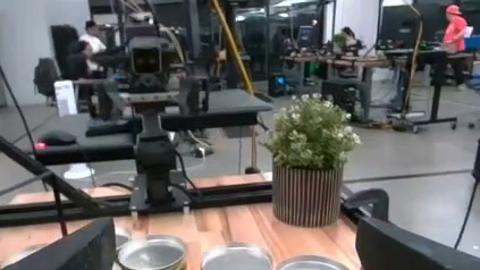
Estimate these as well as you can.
### From where this photo was taken, how far away is the green-labelled can at (236, 262)? Report lengths in cm. Round it. Leave out the unit.
34

### To point directly at the green-labelled can at (236, 262), which way does the arm need to shift in the wrist camera view, upward or downward?
down

